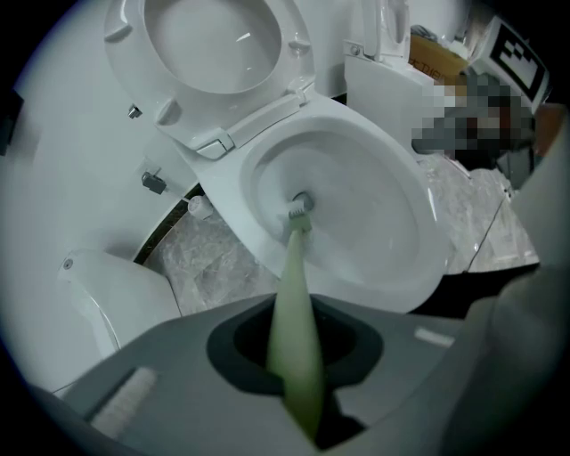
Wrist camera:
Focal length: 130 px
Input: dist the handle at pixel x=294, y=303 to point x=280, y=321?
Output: 1.5 cm.
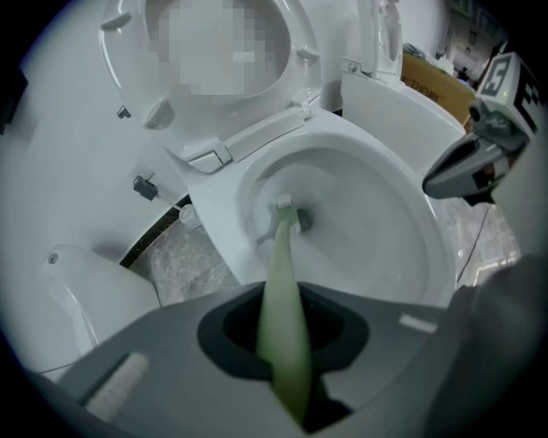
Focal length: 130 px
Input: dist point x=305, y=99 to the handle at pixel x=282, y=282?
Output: 32.4 cm.
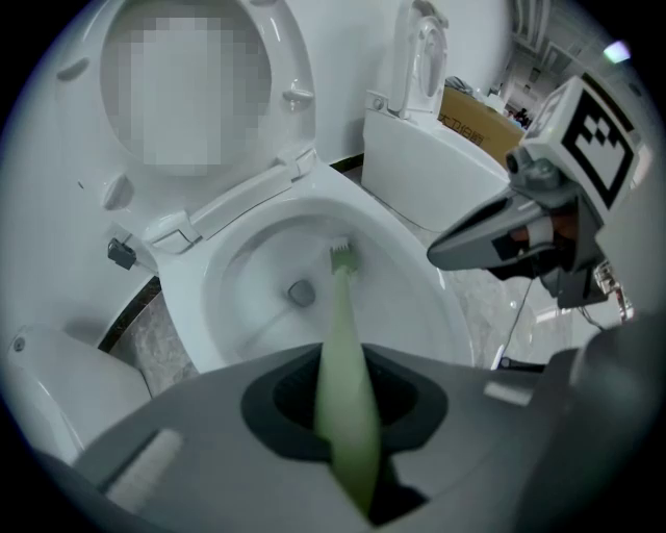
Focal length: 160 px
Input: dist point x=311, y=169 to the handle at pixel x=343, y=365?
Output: 32.4 cm.
